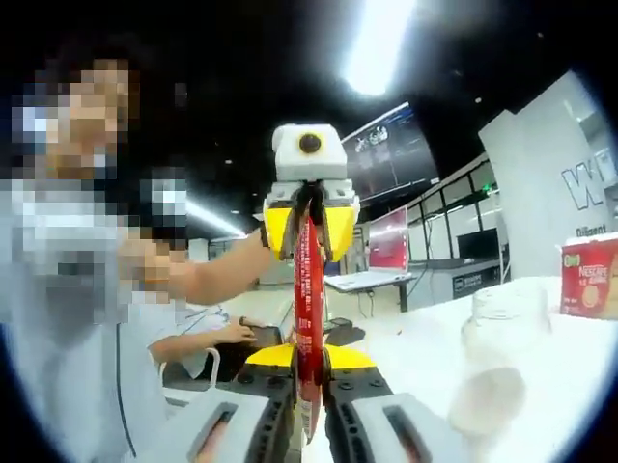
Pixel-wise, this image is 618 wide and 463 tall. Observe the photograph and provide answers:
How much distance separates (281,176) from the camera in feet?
0.684

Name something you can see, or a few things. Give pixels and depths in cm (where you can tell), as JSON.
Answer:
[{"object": "cup", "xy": [504, 328]}, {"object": "thin red coffee pouch", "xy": [309, 289], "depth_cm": 10.7}]

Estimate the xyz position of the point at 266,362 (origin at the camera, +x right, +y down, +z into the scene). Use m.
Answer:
(-0.021, 0.054, 0.086)

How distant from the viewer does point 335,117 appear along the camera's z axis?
6.950ft

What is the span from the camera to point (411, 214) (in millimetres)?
5148

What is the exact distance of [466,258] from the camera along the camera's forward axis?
2.969 meters

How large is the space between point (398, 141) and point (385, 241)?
0.414 metres

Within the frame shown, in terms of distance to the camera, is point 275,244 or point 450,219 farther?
point 450,219

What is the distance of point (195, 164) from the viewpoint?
2680 millimetres

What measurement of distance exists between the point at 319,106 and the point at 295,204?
2402 mm

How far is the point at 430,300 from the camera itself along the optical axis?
2.148m

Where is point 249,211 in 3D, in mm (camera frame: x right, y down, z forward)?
(-1541, -986, 4947)

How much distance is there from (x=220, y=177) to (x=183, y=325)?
3218mm

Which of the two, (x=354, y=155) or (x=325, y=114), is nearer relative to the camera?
(x=354, y=155)

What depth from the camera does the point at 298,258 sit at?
0.368ft

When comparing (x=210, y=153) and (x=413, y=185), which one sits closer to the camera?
(x=413, y=185)

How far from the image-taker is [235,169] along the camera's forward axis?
3077 millimetres

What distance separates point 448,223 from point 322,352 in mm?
4832
